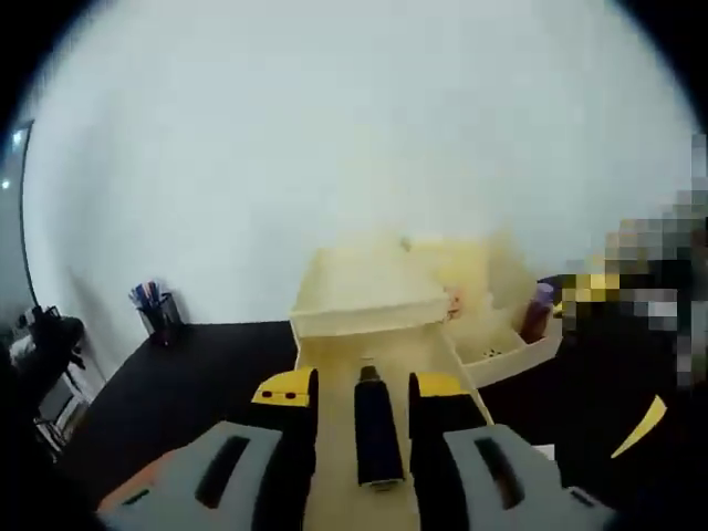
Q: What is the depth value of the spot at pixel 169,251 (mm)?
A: 389 millimetres
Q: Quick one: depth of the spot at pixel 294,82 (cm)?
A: 31 centimetres
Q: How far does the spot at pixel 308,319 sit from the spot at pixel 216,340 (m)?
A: 0.33 metres
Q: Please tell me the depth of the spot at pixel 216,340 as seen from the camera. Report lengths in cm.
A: 38 centimetres
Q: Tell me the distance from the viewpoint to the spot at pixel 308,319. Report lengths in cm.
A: 19 centimetres
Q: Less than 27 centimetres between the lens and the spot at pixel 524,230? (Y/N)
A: N
